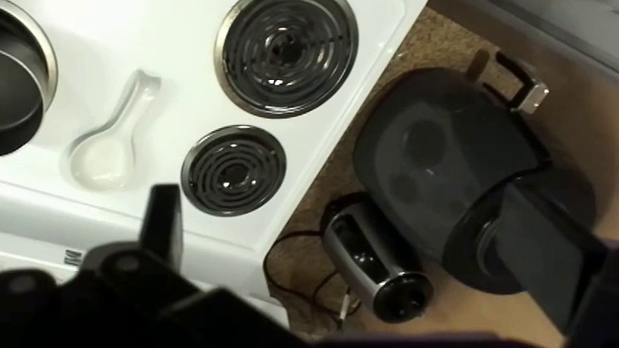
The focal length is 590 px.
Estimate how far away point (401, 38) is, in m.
0.992
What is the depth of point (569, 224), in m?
0.134
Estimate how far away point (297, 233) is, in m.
1.157
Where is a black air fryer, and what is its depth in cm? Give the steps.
Pixel: (447, 143)
Edges: (406, 238), (525, 123)
Size in pixels = sqrt((525 - 406)**2 + (238 - 123)**2) = 165 px
Real size ~ 26.5 cm
Depth = focal length * real size / size in pixels = 590 * 26.5 / 165 = 94.8 cm
